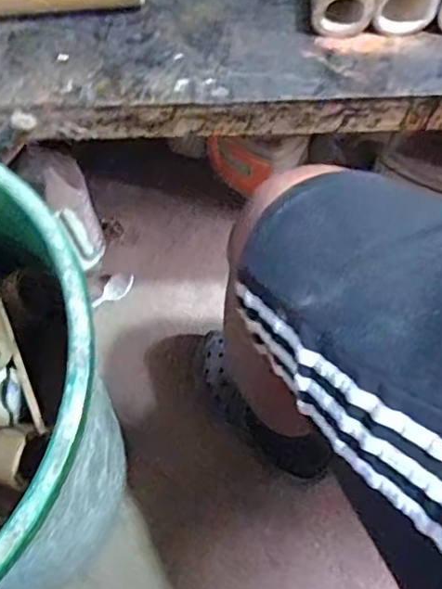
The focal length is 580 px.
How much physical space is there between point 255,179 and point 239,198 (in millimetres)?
93

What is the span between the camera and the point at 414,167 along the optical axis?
0.88 m

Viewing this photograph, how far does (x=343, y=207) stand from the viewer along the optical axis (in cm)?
44.2

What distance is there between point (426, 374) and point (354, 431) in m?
0.07

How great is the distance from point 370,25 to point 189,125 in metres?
0.18

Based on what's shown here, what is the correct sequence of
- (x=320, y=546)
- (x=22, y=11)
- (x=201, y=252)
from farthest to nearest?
(x=201, y=252) → (x=320, y=546) → (x=22, y=11)

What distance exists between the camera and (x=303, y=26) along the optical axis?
1.771ft

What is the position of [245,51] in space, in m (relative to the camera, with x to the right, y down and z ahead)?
(0.021, -0.219, 0.529)

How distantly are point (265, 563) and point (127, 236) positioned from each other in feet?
1.92

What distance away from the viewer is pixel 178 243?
107.1 cm

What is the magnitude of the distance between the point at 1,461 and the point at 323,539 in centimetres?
53.0

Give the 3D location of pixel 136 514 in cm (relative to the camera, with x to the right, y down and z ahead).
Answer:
(-12.7, 33.1, 86.1)

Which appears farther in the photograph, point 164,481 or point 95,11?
point 164,481

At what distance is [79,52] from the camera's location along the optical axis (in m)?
0.52

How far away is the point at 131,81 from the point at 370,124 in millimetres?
220

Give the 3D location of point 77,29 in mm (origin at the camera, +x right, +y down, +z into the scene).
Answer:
(-134, -247, 534)

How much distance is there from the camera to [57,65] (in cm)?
51.7

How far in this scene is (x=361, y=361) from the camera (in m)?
0.40

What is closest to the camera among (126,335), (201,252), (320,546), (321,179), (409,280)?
(409,280)

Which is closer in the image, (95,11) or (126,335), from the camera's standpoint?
(95,11)

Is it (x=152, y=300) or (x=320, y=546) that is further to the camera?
(x=152, y=300)

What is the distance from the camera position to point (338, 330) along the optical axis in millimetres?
410

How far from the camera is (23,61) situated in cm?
51.8
